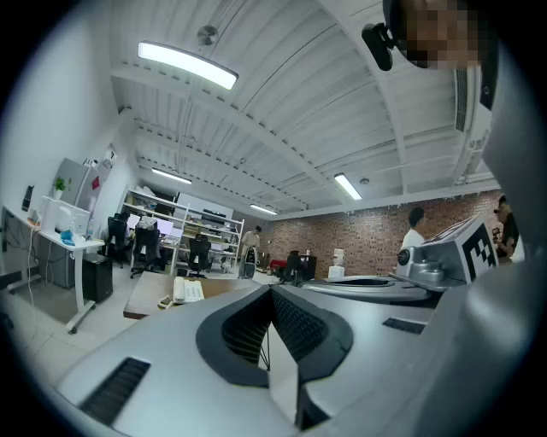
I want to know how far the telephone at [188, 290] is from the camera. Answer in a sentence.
The camera is 57cm from the telephone at [188, 290].
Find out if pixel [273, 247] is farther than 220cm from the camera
yes
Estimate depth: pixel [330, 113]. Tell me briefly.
Roughly 138cm from the viewpoint.
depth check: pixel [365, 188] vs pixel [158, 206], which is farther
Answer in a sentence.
I think pixel [158, 206].
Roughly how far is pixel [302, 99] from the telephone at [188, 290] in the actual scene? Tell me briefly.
219cm or so.
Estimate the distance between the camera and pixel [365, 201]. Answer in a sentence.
It's about 308cm away.
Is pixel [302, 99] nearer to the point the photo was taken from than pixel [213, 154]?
yes
